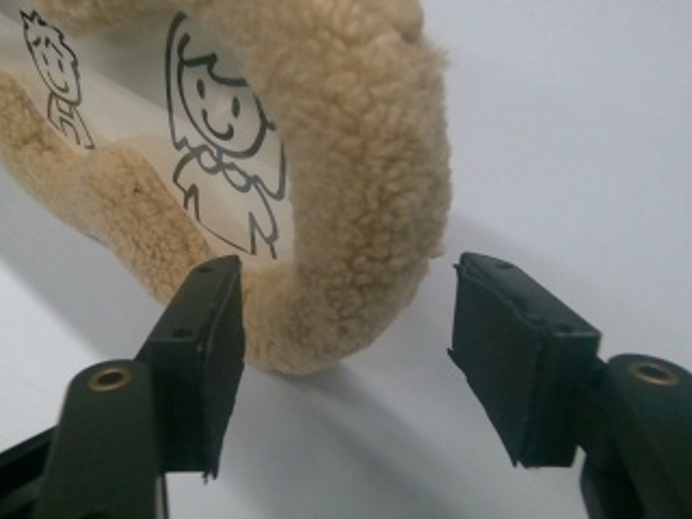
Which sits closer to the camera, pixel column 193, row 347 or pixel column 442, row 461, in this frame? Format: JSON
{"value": "pixel column 193, row 347"}

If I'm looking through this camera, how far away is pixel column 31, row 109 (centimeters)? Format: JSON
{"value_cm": 17.6}

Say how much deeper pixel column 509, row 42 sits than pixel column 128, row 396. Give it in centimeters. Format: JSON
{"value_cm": 20.8}

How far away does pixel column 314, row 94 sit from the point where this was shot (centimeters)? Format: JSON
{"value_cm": 6.7}

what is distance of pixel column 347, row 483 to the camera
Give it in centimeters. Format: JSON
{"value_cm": 14.1}

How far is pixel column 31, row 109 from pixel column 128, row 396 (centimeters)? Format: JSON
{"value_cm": 17.0}

